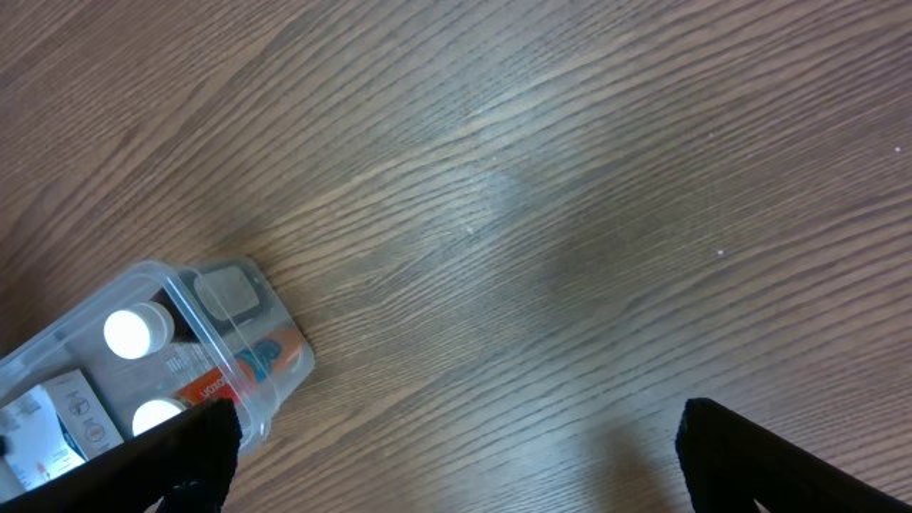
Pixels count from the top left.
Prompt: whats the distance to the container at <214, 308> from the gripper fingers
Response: approximately 26 centimeters

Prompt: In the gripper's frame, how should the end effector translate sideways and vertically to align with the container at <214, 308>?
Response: left 16 centimeters; down 9 centimeters

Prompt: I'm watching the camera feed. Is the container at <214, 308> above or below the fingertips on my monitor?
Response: above

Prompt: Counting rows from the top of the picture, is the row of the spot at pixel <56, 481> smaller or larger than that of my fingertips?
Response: larger

